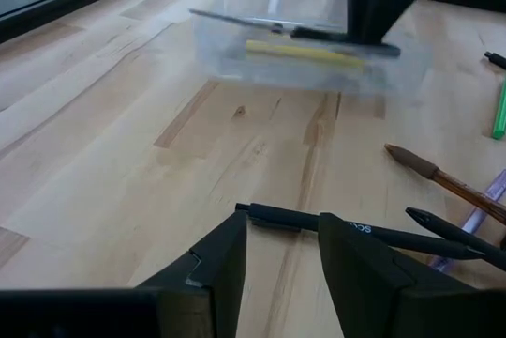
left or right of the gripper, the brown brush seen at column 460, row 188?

Right

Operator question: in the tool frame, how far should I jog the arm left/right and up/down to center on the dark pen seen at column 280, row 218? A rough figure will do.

1 centimetre to the right; 4 centimetres down

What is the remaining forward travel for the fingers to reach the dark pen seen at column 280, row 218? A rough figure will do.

7 centimetres

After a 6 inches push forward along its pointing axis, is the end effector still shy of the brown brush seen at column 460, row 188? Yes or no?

No

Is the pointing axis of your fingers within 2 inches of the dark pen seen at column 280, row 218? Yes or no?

Yes

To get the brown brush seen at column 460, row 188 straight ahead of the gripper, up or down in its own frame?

Down

